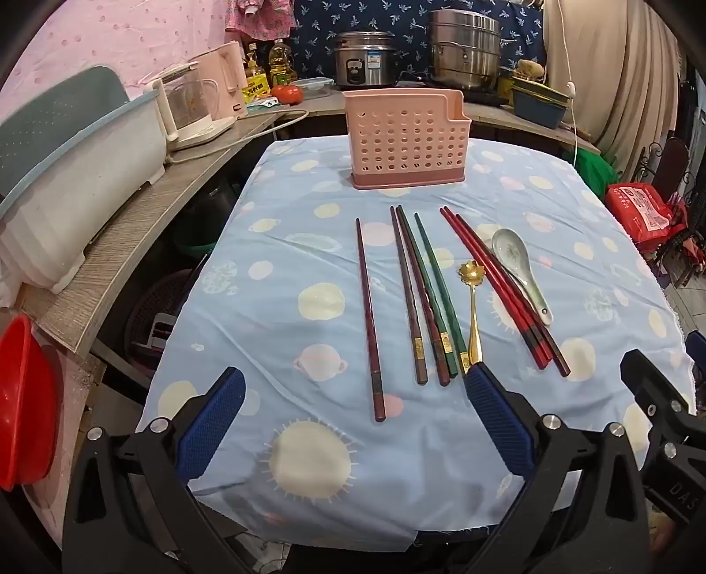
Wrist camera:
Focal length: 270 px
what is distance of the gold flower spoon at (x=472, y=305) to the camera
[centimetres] 24.3 cm
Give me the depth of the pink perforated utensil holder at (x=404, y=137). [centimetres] 33.3 cm
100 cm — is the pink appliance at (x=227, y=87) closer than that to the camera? Yes
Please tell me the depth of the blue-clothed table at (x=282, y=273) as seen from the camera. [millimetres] 291 mm
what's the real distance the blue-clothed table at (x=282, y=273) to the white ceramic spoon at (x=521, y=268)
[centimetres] 26.7 cm
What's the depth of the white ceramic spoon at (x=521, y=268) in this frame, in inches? 10.3 in
